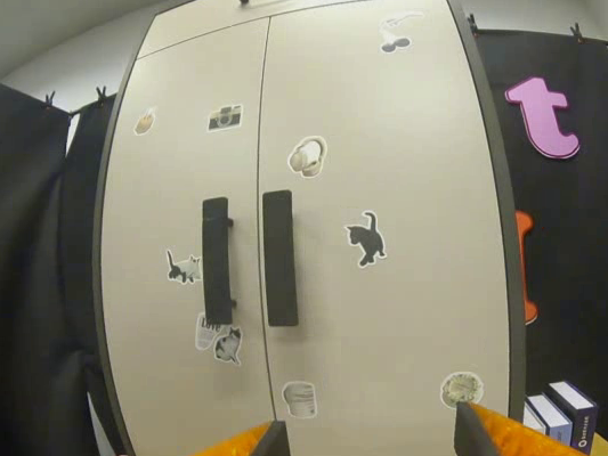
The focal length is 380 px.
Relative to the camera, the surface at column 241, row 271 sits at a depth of 379 millimetres.
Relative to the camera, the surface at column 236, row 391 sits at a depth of 363 millimetres.
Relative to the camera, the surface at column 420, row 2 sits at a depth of 381 millimetres.
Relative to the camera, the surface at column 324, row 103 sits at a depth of 386 millimetres.
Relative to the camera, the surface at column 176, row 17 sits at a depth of 527 millimetres.
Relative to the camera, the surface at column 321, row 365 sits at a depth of 339 millimetres.
